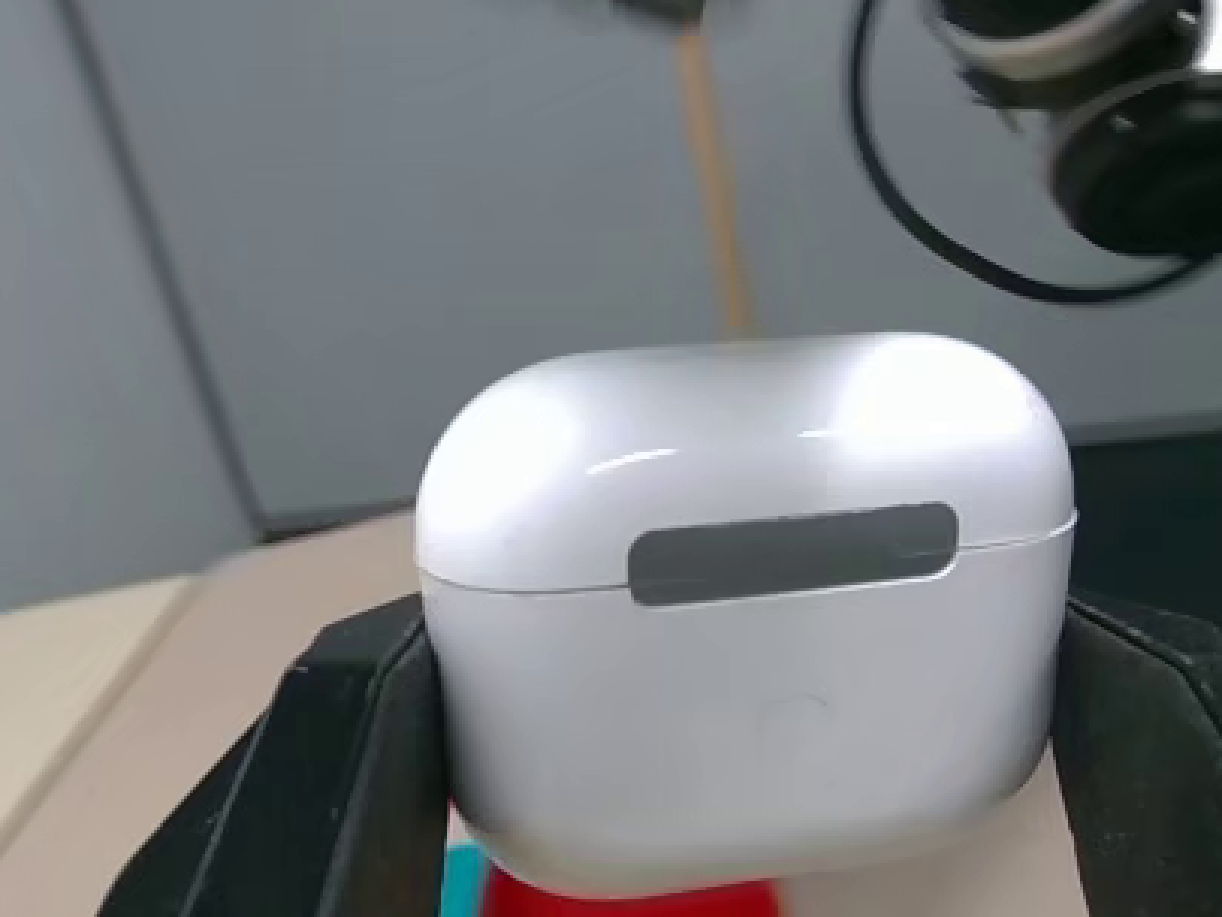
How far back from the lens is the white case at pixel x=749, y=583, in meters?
0.086 m

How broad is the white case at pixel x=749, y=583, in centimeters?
4.7 cm

